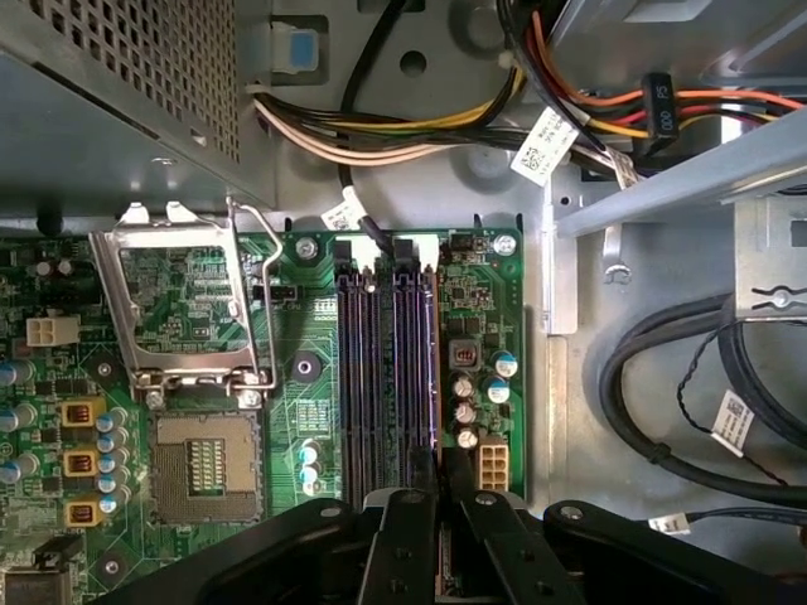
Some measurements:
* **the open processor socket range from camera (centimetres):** 18.3
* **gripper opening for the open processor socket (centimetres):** 4.0
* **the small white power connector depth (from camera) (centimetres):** 17.2
